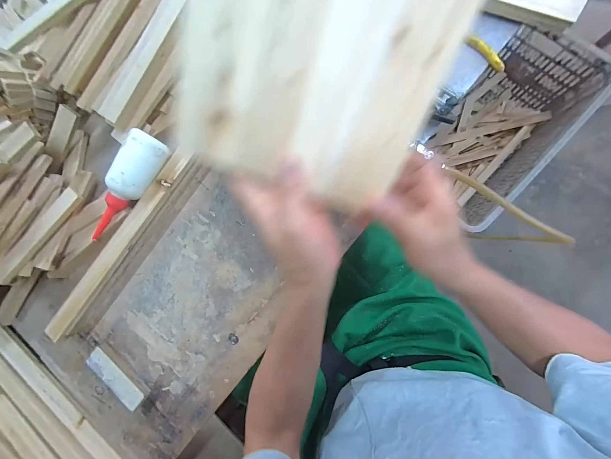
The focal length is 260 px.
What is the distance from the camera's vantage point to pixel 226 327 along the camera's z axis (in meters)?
0.392

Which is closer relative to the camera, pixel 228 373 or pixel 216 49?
pixel 216 49

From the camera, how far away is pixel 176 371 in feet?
1.295

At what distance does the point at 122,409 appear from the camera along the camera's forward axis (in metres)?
0.402

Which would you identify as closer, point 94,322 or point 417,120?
point 417,120

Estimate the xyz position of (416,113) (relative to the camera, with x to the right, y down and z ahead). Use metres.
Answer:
(0.089, -0.093, 0.213)

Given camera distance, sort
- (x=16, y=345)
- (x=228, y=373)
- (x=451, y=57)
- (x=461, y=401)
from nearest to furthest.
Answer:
1. (x=451, y=57)
2. (x=461, y=401)
3. (x=228, y=373)
4. (x=16, y=345)

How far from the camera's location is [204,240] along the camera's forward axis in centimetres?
41.2

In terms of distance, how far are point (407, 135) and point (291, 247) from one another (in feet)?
0.439

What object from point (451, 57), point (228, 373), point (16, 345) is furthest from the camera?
point (16, 345)

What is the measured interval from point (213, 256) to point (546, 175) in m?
1.192

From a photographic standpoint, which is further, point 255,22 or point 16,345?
point 16,345

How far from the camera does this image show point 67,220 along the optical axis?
40.0cm

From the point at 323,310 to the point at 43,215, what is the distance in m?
0.449

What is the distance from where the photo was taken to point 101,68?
378 millimetres

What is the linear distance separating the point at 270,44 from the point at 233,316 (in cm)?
33.8

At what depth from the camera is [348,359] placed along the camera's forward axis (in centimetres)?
40.0

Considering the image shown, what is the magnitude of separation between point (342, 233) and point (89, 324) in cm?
42.0

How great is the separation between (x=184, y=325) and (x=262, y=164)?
0.302m

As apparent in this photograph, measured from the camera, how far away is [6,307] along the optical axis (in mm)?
435

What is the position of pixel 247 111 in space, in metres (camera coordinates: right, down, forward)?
(-0.049, -0.099, 0.223)

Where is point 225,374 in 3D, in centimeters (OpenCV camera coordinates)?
(-11.8, 21.4, 39.0)

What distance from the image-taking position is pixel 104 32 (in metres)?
0.376
